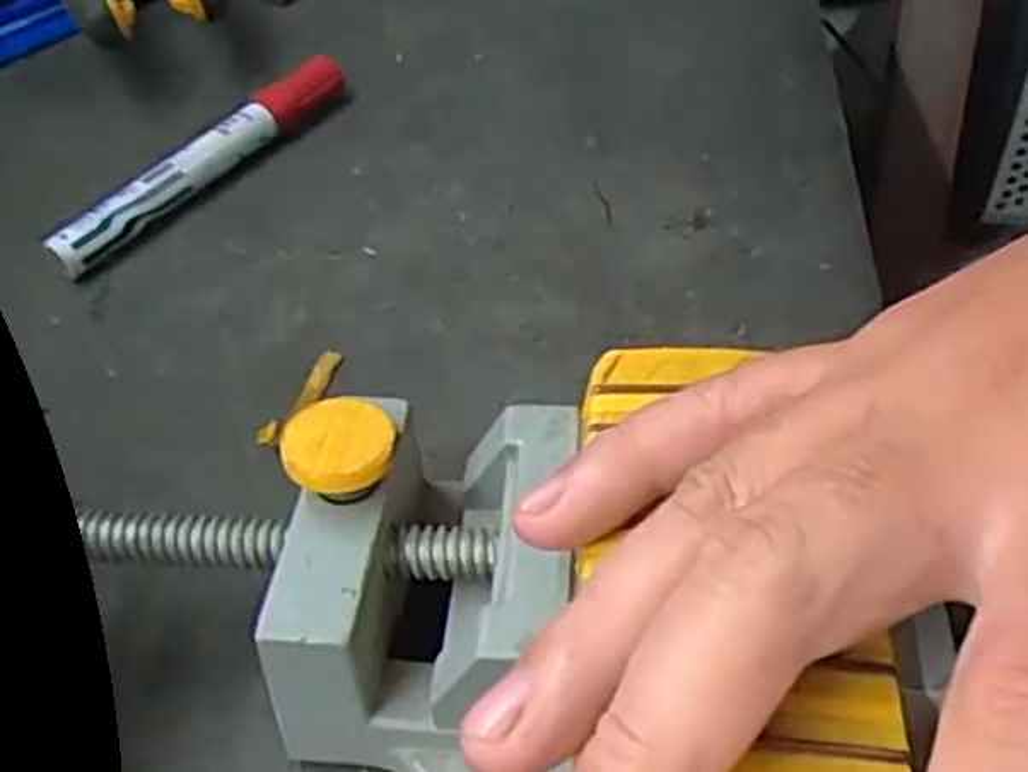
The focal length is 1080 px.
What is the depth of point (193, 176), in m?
0.38
